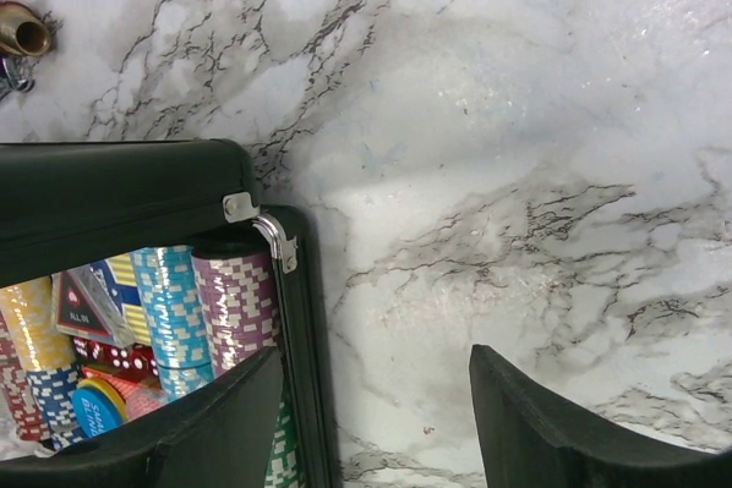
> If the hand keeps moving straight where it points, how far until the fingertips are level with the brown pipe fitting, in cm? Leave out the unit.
19.7
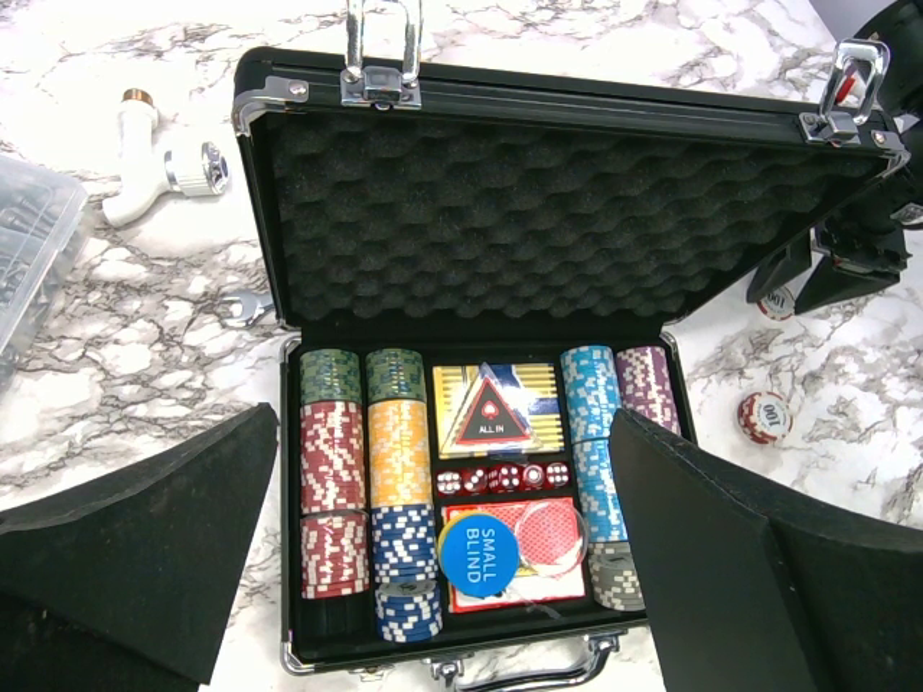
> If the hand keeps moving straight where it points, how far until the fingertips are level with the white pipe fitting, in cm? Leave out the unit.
27.9
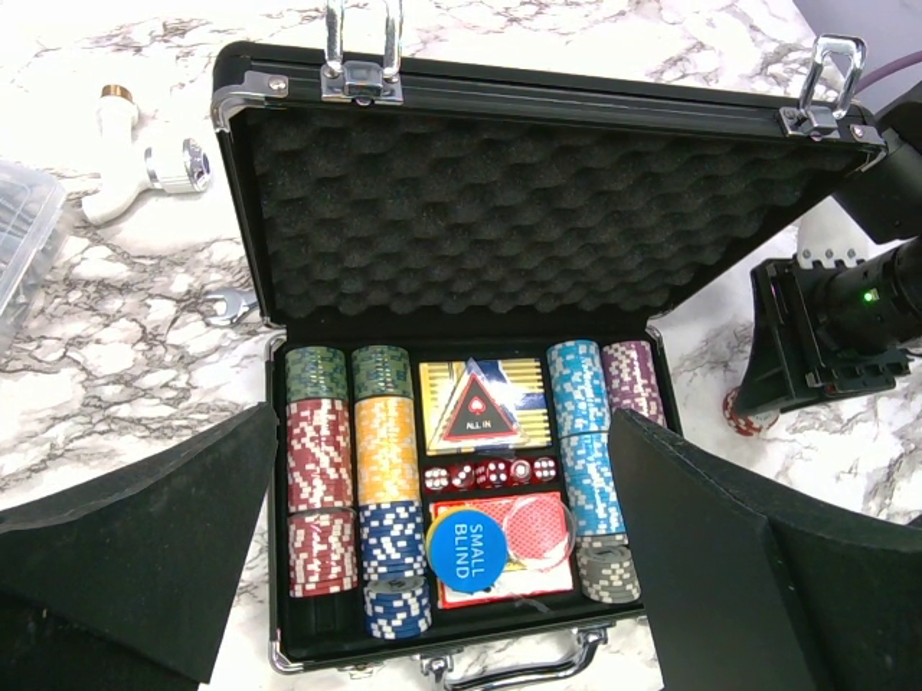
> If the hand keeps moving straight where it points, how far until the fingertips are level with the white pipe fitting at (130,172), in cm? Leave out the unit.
27.7
